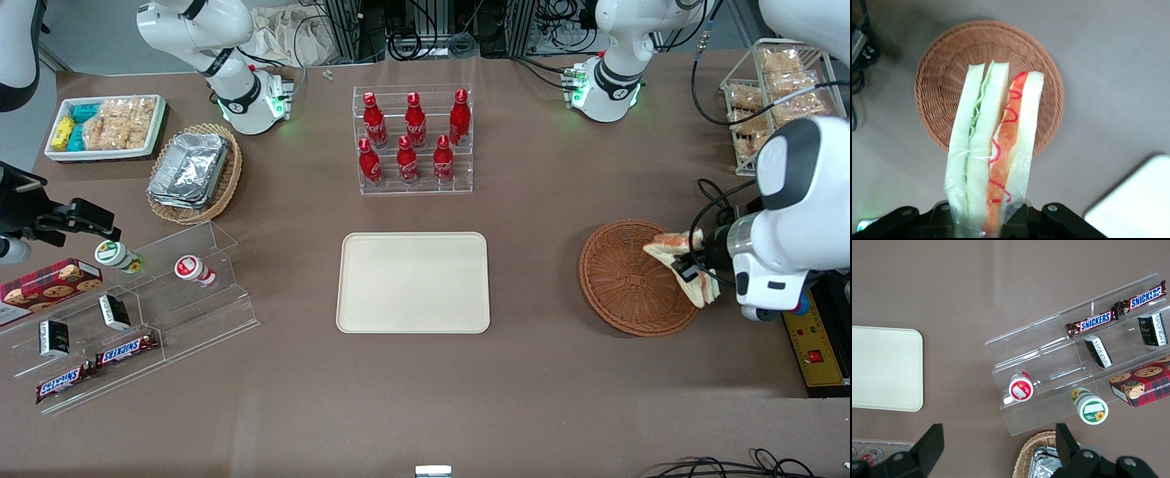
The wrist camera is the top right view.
Query: Of pixel (1003, 161) and the basket at (941, 76), which is a longer way from the camera?
Result: The basket at (941, 76)
Query: What's the z-distance of pixel (1020, 28) from the camera?
Result: 41.2 cm
Query: How far away does pixel (1005, 50) sit from the point where this was shot?
Result: 41.8 cm
Query: From the camera's viewpoint, is pixel (1000, 160) closer in than pixel (1098, 13)?
Result: Yes
Query: So how far away from us is pixel (941, 58) in this picture?
Result: 41.8 cm
